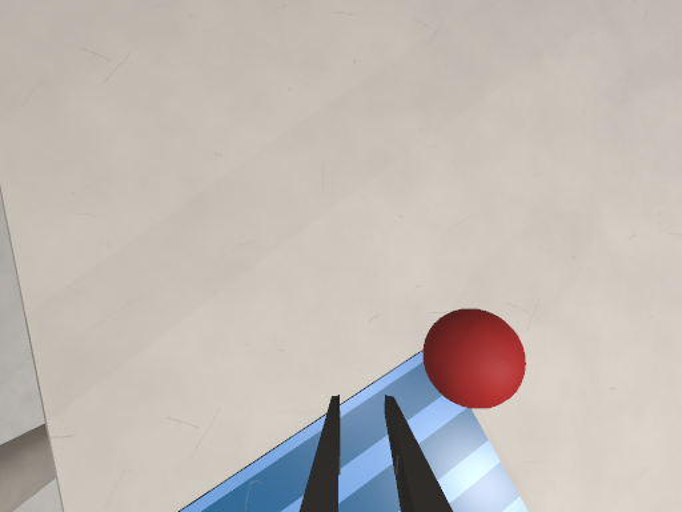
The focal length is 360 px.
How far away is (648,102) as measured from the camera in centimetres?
38.0

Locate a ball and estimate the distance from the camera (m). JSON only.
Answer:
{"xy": [474, 359], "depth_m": 0.221}

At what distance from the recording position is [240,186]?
274mm

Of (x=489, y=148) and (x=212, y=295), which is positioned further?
(x=489, y=148)

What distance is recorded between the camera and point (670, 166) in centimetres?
37.2

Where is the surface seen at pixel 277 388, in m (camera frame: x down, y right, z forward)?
(0.093, -0.045, 0.256)

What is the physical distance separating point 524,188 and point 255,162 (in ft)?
0.778

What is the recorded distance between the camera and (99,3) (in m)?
0.274

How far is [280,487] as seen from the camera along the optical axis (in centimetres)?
24.3

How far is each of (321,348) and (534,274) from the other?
19.6 centimetres

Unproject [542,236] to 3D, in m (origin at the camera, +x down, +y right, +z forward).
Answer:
(-0.017, 0.180, 0.324)

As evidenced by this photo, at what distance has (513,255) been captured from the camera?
0.315 m

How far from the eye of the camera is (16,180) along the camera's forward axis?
0.242 metres

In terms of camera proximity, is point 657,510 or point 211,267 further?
point 657,510

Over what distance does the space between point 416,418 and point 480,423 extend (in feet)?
0.180

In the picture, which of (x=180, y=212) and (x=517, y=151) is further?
(x=517, y=151)

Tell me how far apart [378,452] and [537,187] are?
0.264m

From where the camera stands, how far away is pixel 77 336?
235 millimetres
